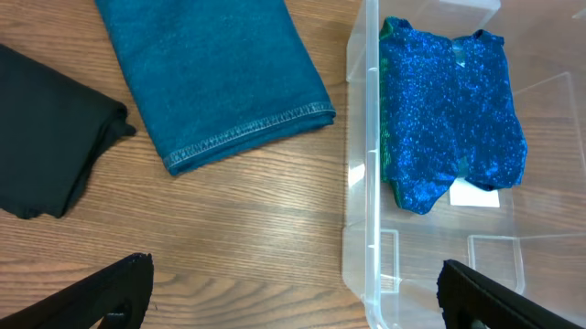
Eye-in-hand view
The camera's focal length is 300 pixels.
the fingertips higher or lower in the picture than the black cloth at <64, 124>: lower
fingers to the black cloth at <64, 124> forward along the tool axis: 0.232 m
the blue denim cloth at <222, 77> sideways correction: 0.082 m left
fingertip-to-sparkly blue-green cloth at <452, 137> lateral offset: 0.209 m right
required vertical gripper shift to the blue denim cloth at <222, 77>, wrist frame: 0.013 m up
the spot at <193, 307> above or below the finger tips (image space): below
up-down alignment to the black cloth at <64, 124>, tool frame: 0.028 m down
